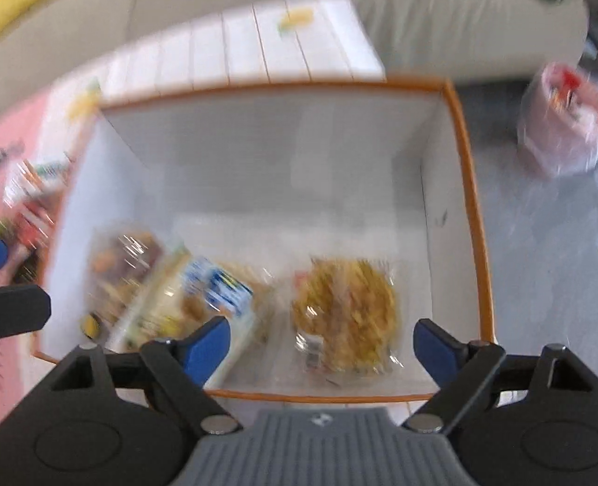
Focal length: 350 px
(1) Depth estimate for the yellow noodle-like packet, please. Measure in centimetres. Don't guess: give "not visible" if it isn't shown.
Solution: 25.6
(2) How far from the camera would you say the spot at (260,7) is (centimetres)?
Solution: 44.4
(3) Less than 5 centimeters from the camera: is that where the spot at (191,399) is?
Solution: No.
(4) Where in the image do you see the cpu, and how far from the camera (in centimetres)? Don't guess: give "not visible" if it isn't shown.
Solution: not visible
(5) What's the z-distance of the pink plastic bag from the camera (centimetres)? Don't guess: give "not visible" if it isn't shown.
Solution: 51.2
